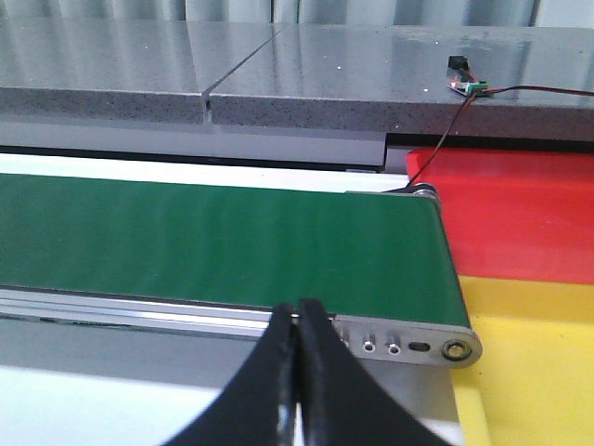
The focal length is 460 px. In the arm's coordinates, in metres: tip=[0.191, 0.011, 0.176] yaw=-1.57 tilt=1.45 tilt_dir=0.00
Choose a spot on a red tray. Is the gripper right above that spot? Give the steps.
Red tray: at (510, 214)
Spot straight below the gripper: below the image
Error right in the image ≈ 0.215 m
Error up in the image ≈ 0.340 m
Image right, in the arm's axes = (cos(yaw), sin(yaw)) = (cos(-1.57), sin(-1.57)) = (0.001, -1.000)
Image up, in the arm's axes = (-sin(yaw), cos(yaw)) = (1.000, 0.001)
Move = error right * image right + error up * image up = 0.215 * (0.001, -1.000) + 0.340 * (1.000, 0.001) = (0.340, -0.215) m
Goal = tip + move = (0.191, 0.011) + (0.340, -0.215) = (0.531, -0.204) m
Length of the move = sqrt(0.340^2 + (-0.215)^2) = 0.402 m
Lined up (within 0.02 m)? 0.402 >= 0.02, so no
